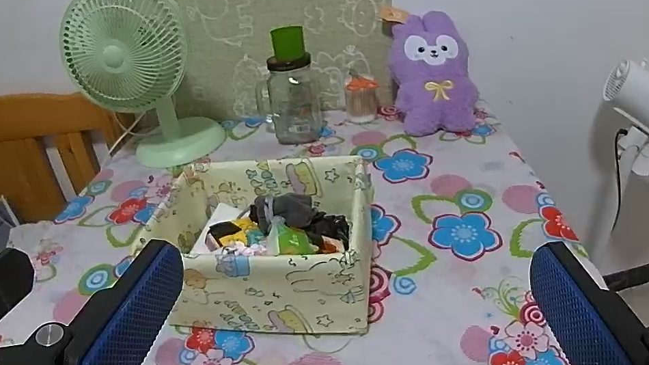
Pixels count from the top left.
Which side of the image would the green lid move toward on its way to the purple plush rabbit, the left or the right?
Right

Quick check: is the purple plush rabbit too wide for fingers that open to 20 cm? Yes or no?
No

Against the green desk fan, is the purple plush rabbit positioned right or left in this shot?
Right

